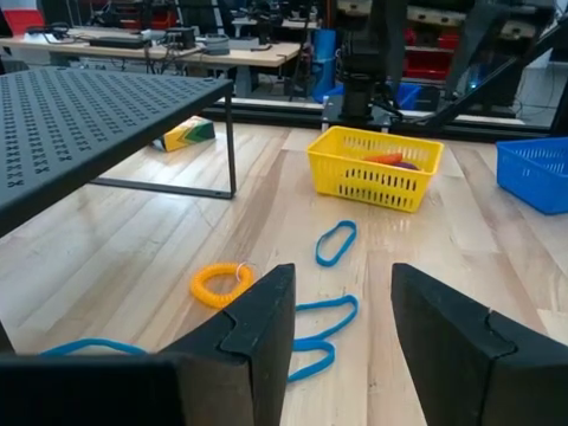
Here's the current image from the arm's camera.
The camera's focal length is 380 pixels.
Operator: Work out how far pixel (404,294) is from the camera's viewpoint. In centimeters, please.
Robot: 9.2
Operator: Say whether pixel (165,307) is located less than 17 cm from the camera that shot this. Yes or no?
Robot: no
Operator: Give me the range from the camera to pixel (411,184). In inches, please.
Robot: 16.3
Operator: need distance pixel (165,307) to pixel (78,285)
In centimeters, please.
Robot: 8.4
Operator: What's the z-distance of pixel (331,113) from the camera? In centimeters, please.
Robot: 71.1
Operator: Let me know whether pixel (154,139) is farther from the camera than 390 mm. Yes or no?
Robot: no
